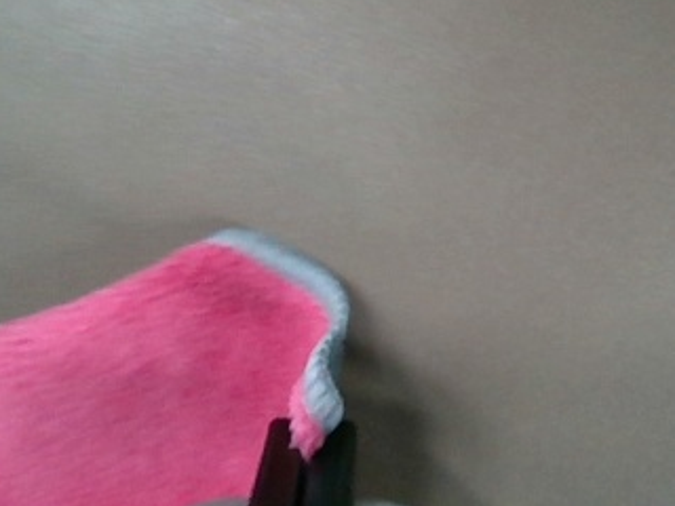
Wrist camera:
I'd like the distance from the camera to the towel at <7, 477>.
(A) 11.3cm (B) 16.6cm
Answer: B
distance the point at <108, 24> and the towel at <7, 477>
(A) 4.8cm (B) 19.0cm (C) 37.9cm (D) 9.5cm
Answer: D
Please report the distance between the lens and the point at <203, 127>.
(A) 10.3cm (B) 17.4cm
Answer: B
